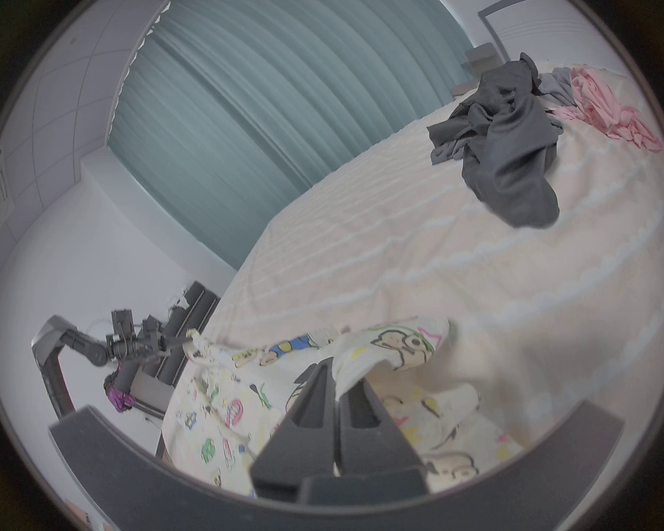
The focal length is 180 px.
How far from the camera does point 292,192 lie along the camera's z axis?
1.481 metres

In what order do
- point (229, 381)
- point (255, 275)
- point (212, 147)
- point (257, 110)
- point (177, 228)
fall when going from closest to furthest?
1. point (229, 381)
2. point (255, 275)
3. point (257, 110)
4. point (212, 147)
5. point (177, 228)

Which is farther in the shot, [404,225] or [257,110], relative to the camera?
[257,110]

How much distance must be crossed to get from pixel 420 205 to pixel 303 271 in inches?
10.62

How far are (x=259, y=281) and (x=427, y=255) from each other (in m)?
0.490

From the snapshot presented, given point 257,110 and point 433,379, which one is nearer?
point 433,379

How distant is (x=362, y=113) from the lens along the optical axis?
99.5 cm

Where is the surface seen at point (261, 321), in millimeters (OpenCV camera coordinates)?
(-148, 118, 355)

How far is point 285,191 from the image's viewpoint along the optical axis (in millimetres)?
1482

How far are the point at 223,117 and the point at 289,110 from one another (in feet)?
1.844

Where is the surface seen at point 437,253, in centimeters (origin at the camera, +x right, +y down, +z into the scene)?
(12.7, -1.5, 19.6)

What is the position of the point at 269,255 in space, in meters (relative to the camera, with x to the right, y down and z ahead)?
(-0.241, -0.039, 0.672)

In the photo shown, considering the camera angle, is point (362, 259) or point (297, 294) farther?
point (297, 294)

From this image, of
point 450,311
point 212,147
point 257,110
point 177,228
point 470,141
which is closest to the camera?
point 450,311

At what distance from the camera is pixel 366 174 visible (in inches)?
22.90

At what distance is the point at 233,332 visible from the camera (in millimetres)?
422

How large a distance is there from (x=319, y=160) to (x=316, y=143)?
0.127 m

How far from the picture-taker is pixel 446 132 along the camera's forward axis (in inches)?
10.98

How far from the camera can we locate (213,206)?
5.396 ft

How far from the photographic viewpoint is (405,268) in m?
0.206

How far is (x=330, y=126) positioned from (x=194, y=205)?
1.651 metres

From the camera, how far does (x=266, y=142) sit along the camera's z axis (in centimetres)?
118.8

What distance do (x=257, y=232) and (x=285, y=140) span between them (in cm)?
102.8
